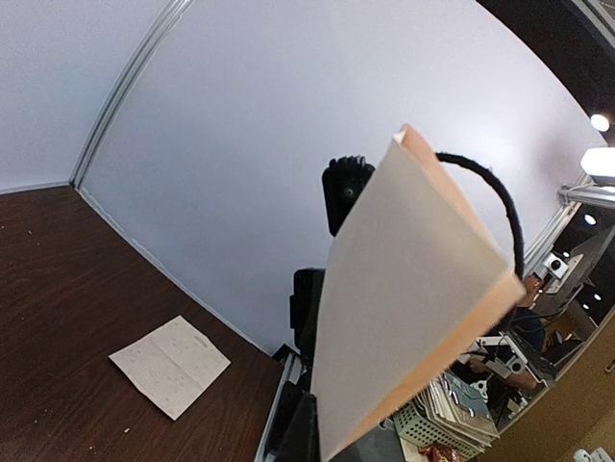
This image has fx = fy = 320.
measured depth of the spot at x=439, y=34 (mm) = 569
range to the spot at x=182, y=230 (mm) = 717
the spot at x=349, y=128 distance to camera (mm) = 637
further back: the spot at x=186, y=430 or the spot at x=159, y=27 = spot at x=159, y=27
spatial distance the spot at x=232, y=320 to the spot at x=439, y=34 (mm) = 812
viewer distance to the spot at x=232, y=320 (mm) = 748
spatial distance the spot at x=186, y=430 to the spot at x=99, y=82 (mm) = 739
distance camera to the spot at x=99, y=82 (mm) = 574
